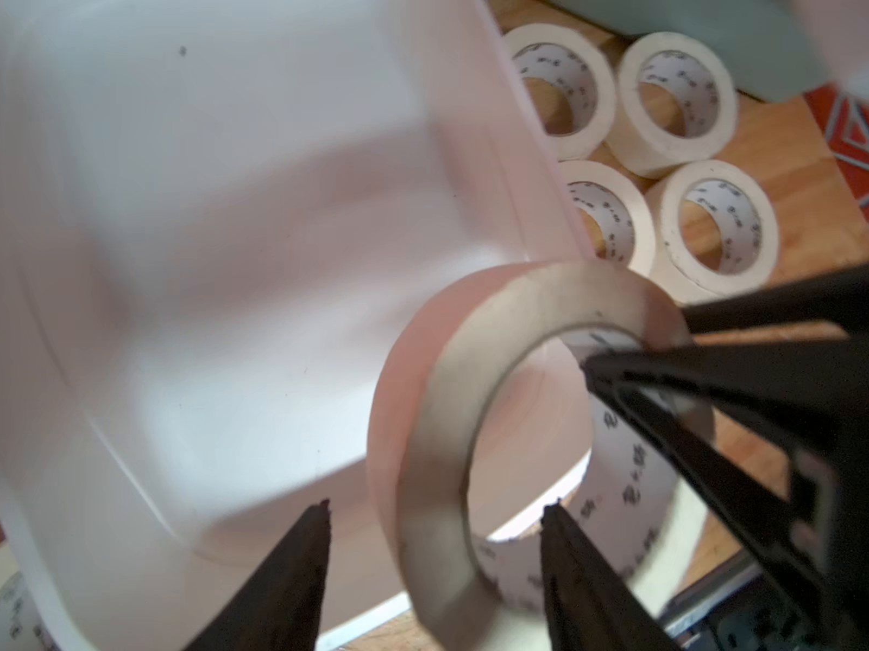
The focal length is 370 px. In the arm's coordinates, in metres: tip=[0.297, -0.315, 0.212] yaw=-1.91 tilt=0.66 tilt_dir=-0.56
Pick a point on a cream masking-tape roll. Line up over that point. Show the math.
Cream masking-tape roll: pixel (667, 59)
Going straight down, the gripper lands at: (428, 521)
Offset right in the picture ≈ 0.245 m
Offset up in the picture ≈ 0.303 m
Picture right, in the arm's axes = (cos(yaw), sin(yaw)) = (cos(-1.91), sin(-1.91)) = (-0.333, -0.943)
Picture up, in the arm's axes = (-sin(yaw), cos(yaw)) = (0.943, -0.333)
Move = offset right × picture right + offset up × picture up = 0.245 × (-0.333, -0.943) + 0.303 × (0.943, -0.333) = (0.204, -0.332) m
Goal = tip + move = (0.297, -0.315) + (0.204, -0.332) = (0.501, -0.647) m
Length of the move = √(0.204² + (-0.332)²) = 0.390 m
Lined up before the move (within 0.02 m)? 0.390 ≥ 0.02, so no
